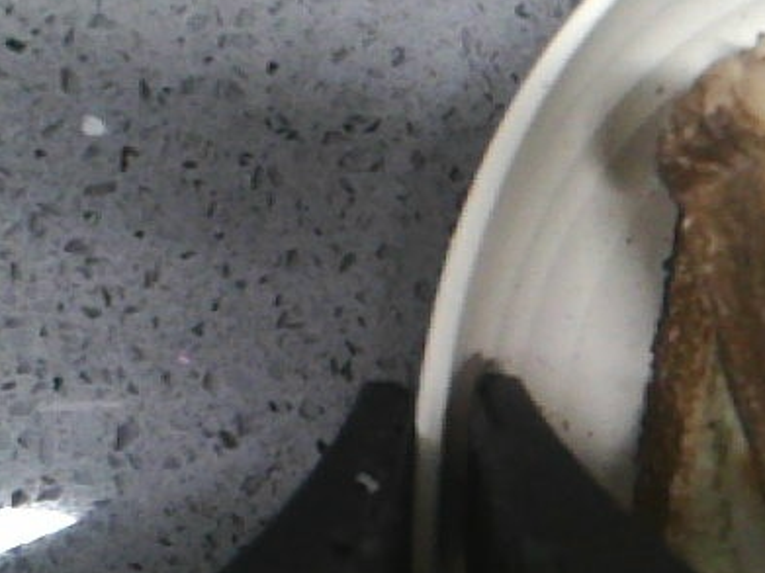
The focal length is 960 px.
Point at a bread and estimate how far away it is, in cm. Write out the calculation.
Location: (699, 495)
Edges: (640, 459), (740, 429)
Size in the image = √((740 - 640)² + (459 - 429)²) = 104 px
Actual size ≈ 1.4 cm
Depth = focal length × actual size / size in the image = 960 × 1.4 / 104 = 12.9 cm
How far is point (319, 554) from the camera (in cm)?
7.6
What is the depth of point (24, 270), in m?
0.12
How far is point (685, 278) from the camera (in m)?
0.13
